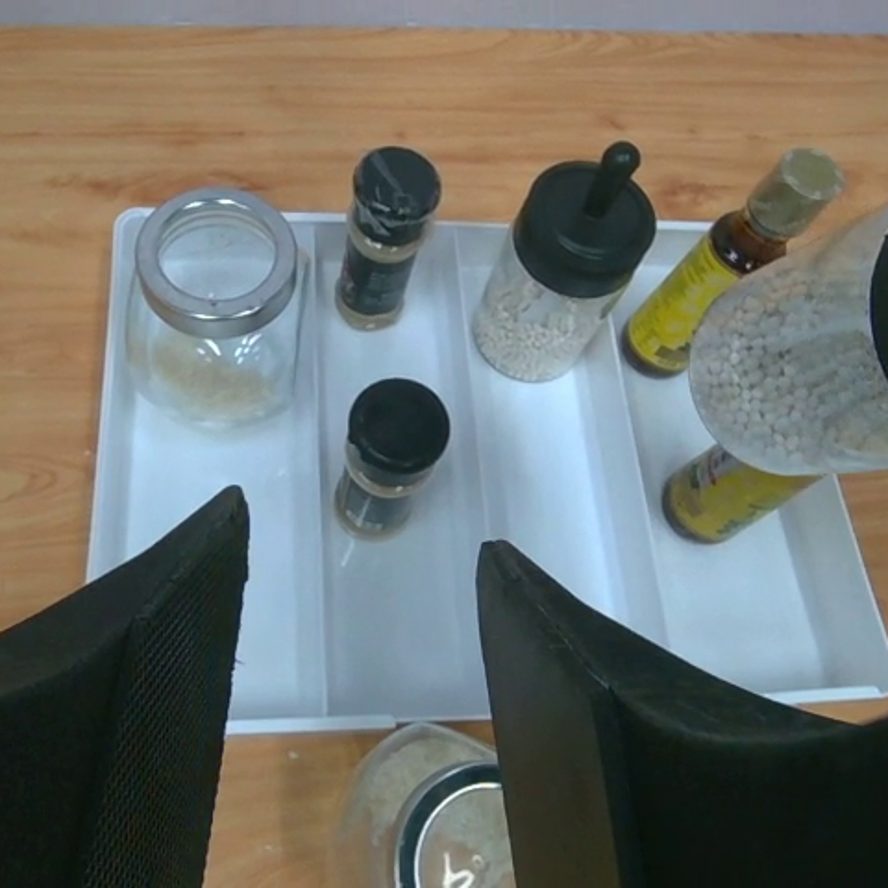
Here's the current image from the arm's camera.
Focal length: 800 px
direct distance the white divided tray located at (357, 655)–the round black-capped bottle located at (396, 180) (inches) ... 8.8
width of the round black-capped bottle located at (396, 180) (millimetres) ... 36
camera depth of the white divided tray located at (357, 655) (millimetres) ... 386
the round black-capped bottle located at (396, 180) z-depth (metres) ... 0.363
